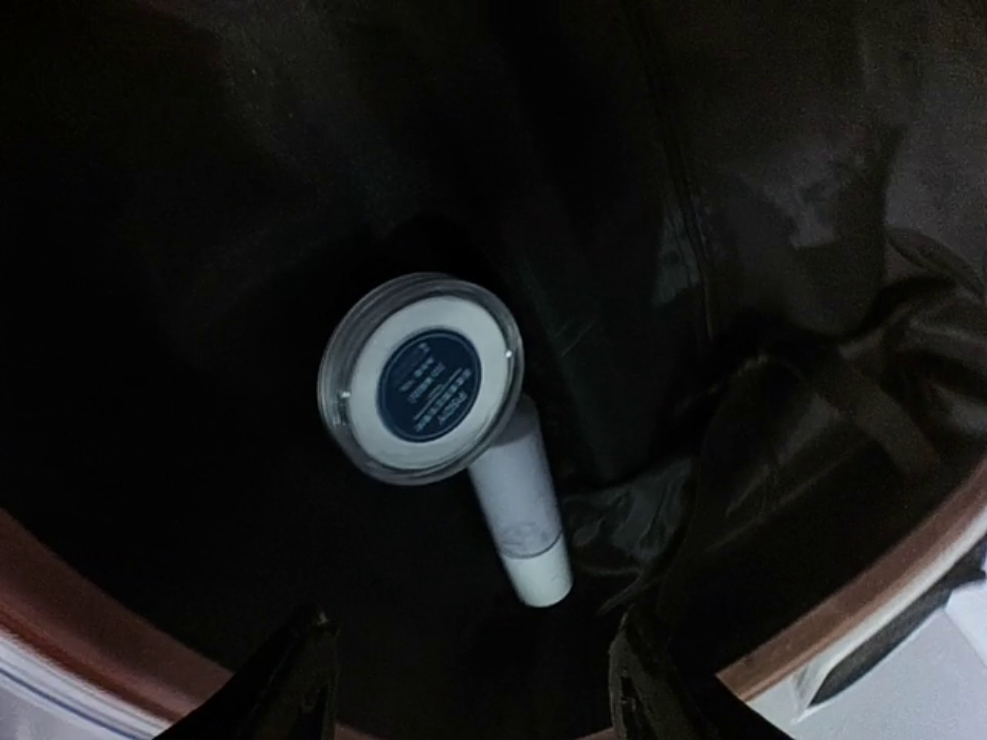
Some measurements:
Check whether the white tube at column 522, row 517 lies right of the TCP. yep
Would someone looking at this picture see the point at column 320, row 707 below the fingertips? yep
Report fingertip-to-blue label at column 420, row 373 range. 7.4 cm
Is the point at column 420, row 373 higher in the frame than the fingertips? yep
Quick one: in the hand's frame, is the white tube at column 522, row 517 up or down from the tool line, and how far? down by 5.5 cm
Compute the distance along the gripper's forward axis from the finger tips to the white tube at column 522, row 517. 9.5 cm
